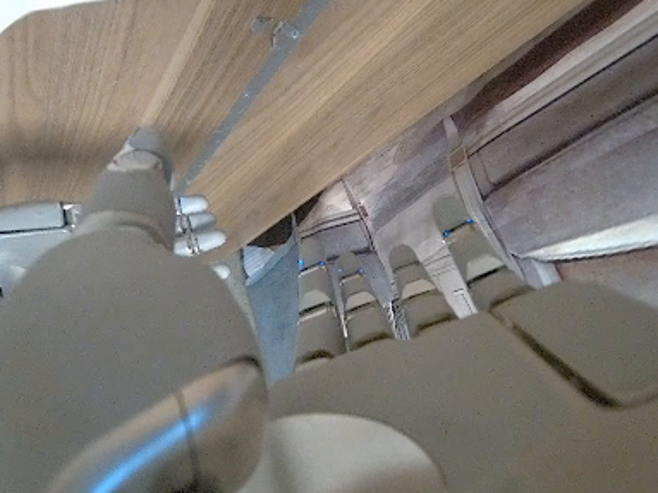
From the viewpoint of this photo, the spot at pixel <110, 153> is 0.39 m away.
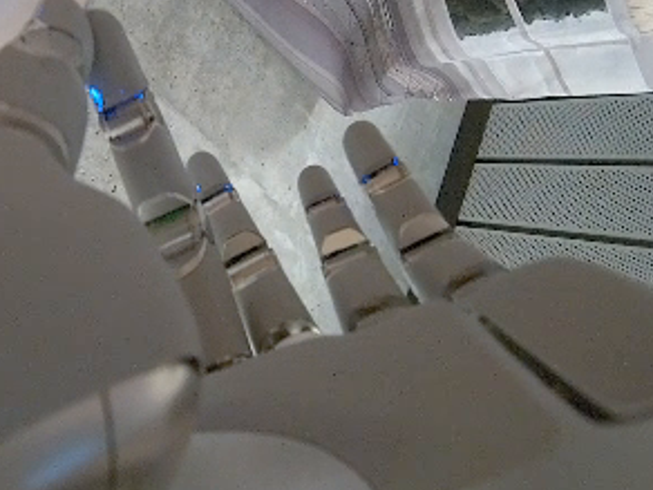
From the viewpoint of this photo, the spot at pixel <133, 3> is 0.75 m away.
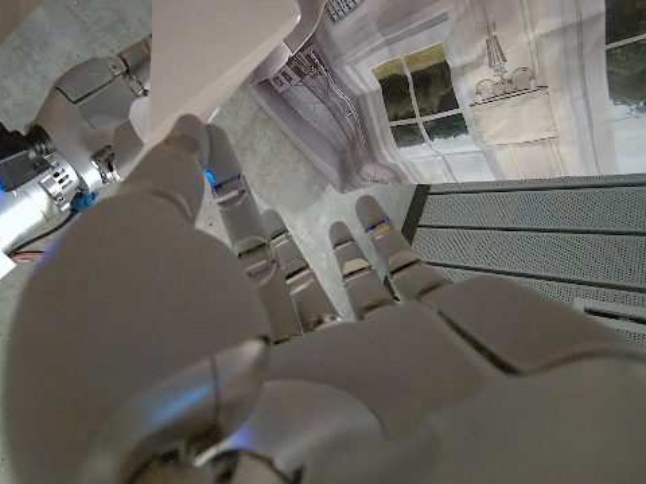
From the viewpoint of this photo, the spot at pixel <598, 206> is 1.32 m away.
